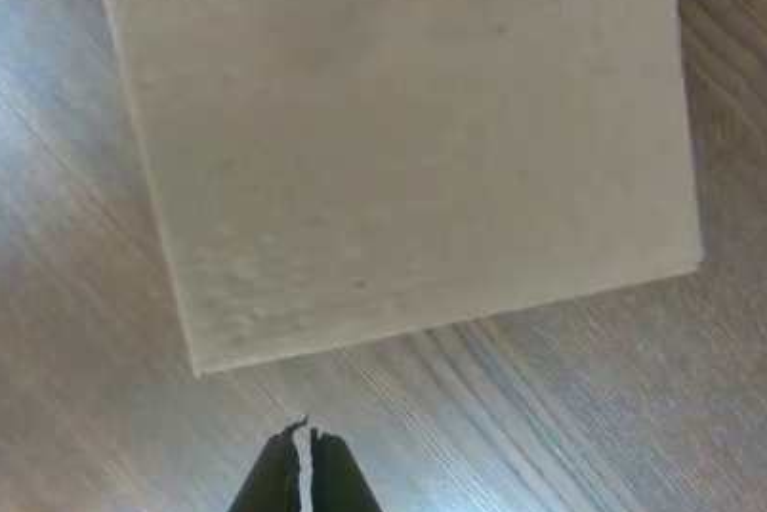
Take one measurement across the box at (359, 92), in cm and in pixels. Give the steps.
Physical size ≈ 13.2 cm
Opposite edges: (136, 136), (680, 30)
Apparent size = √((680 − 136)² + (136 − 30)²) = 554 px
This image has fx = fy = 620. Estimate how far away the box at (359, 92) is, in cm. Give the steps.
Depth = focal length × physical size ÷ apparent size = 620 × 13.2 ÷ 554 = 14.8 cm
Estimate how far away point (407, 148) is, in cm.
14.8
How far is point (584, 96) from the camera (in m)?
0.148
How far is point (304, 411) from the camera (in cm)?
30.2
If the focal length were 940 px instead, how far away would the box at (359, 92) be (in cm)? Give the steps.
Depth = focal length × physical size ÷ apparent size = 940 × 13.2 ÷ 554 = 22.4 cm
